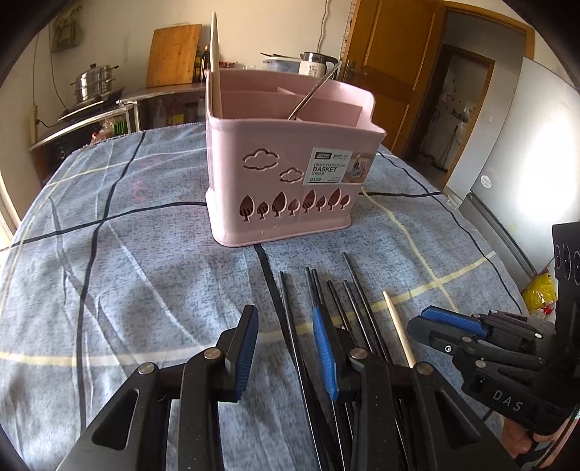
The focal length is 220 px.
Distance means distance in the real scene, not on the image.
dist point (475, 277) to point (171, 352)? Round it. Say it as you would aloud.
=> thirty-four centimetres
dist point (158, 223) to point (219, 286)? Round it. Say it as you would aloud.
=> ten centimetres
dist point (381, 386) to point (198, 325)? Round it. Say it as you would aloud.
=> twelve centimetres
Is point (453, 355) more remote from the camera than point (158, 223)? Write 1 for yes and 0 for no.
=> 0
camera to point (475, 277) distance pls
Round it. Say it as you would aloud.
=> twenty-two centimetres
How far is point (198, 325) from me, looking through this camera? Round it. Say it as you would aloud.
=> fourteen centimetres
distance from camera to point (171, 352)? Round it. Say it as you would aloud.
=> twelve centimetres
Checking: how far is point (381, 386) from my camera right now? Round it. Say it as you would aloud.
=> six centimetres
